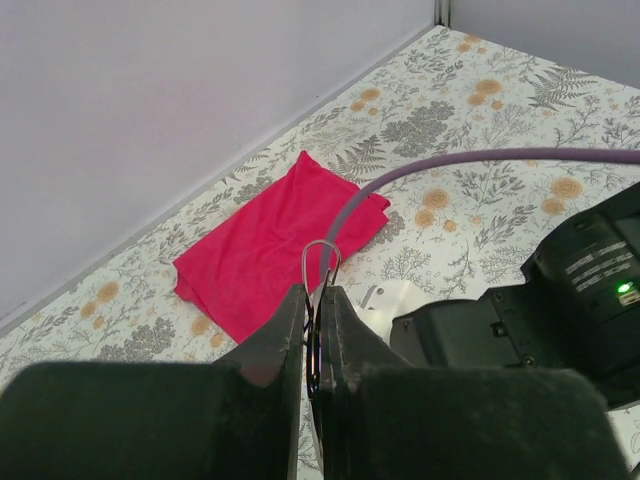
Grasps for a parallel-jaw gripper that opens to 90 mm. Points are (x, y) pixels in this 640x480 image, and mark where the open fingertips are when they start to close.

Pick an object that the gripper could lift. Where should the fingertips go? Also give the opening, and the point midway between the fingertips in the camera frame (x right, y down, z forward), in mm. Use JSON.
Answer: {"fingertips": [[290, 167], [322, 163]], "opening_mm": 59, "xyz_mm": [-28, -140, 682]}

